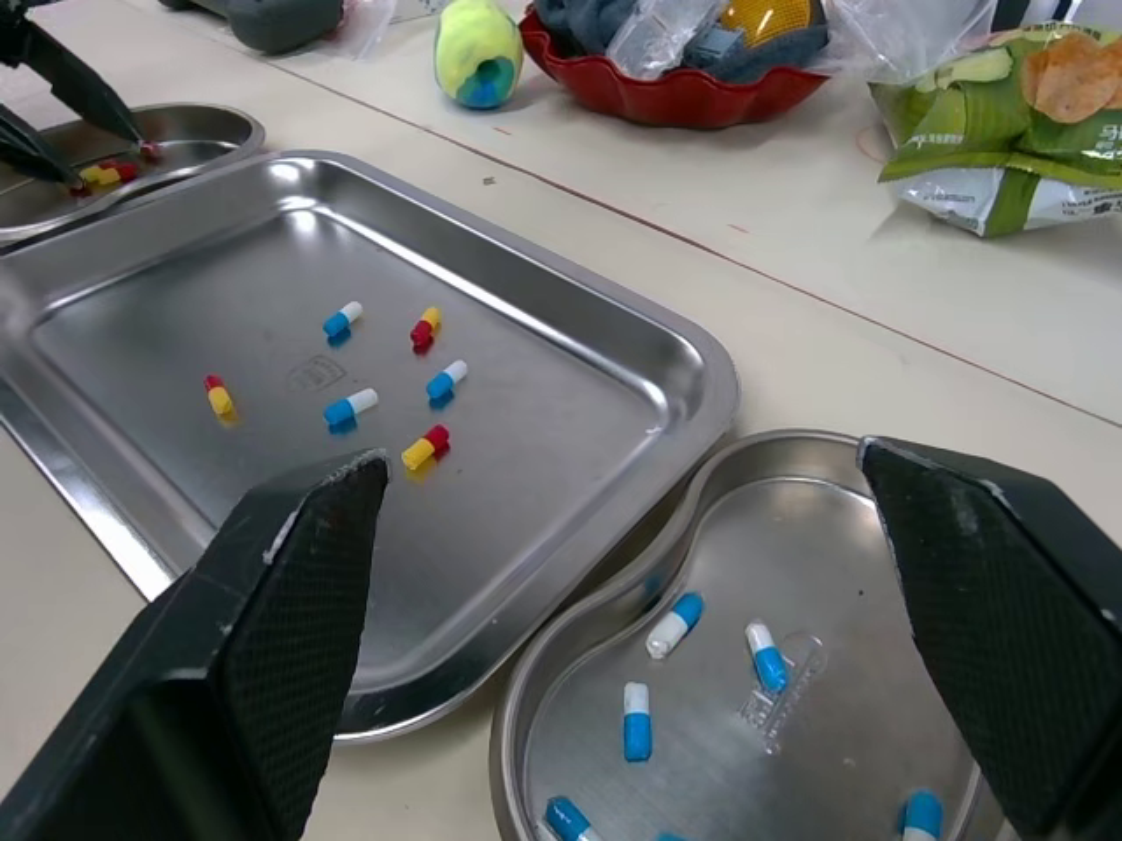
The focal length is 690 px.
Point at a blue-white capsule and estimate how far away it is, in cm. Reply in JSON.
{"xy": [768, 661], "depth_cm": 19.5}
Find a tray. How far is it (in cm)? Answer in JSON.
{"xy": [593, 398], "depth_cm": 28.2}
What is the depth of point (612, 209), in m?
0.392
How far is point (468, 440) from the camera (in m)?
0.264
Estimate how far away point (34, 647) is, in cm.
19.8
